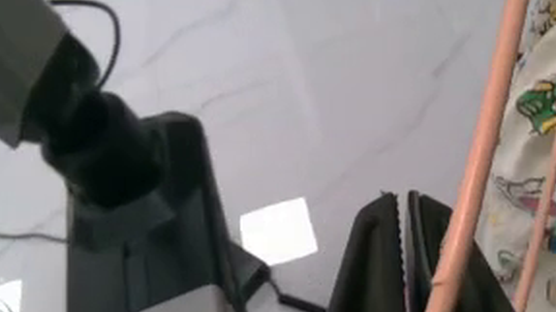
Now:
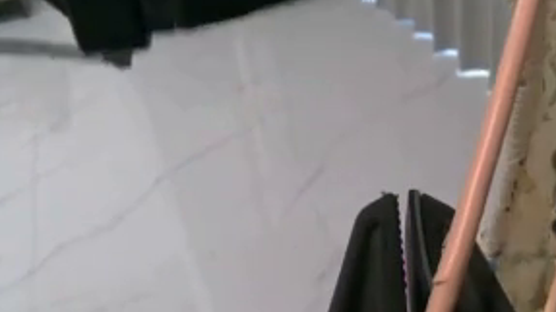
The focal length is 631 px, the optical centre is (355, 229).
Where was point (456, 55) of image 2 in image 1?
out of view
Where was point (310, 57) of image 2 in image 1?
out of view
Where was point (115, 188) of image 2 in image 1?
out of view
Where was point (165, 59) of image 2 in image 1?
out of view
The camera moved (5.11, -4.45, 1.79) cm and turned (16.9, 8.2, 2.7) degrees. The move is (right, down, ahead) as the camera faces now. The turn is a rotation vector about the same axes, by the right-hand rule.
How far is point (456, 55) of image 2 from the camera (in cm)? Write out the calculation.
Match in image 1: out of view, so can't triangulate
Estimated depth ≈ 238.3 cm
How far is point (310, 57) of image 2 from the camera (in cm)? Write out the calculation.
Match in image 1: out of view, so can't triangulate
Estimated depth ≈ 257.5 cm
